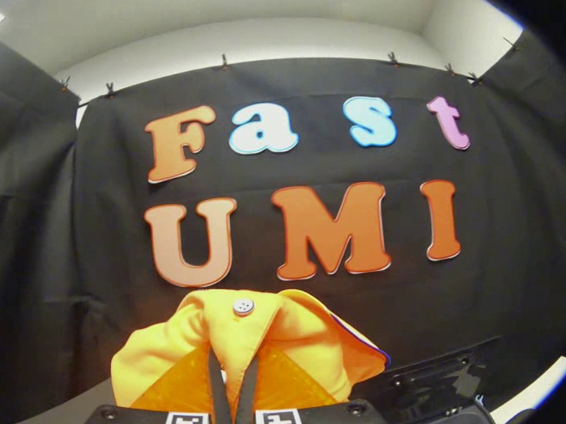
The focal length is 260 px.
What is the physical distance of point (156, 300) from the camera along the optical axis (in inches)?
28.77

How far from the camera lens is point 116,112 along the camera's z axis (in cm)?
84.6

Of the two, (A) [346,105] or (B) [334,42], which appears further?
(B) [334,42]

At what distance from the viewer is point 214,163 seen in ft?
2.809

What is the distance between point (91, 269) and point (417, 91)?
62.70 inches

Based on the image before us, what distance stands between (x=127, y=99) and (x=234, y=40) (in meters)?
0.776

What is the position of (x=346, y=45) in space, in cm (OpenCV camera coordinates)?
(43.8, -111.1, 118.2)

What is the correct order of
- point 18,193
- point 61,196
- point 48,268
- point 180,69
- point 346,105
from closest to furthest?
point 18,193, point 48,268, point 61,196, point 346,105, point 180,69

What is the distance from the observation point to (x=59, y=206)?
61.4 cm

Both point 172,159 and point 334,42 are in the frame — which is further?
point 334,42

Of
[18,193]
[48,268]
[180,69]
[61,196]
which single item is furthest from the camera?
[180,69]

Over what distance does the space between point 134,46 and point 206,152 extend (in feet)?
4.545

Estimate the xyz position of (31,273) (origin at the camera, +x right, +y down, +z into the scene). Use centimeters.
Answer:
(-68.9, 19.2, 44.6)

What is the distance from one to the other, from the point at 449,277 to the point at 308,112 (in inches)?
33.88

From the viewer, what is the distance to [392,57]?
105.5 cm

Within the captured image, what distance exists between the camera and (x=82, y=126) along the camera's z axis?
766mm

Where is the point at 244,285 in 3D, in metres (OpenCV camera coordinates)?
(-0.110, 0.254, 0.755)

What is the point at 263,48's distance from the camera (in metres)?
1.155

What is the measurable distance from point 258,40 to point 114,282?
1560 mm

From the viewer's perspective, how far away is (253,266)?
30.32 inches

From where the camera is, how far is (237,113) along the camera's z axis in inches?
36.06

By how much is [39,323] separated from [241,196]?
2.585ft
